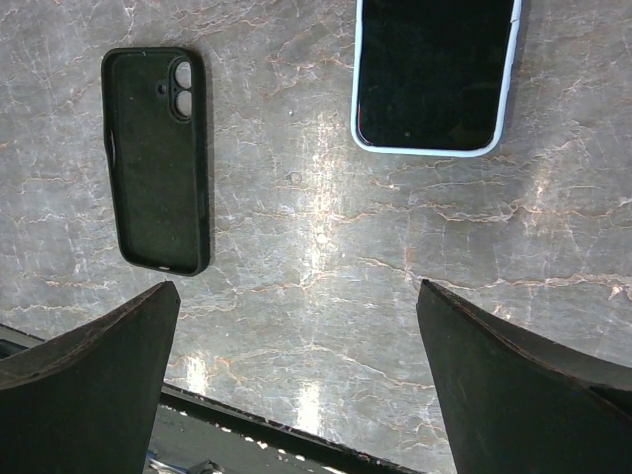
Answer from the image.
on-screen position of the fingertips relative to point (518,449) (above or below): above
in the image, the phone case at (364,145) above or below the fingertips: above
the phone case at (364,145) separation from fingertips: 4.5 in
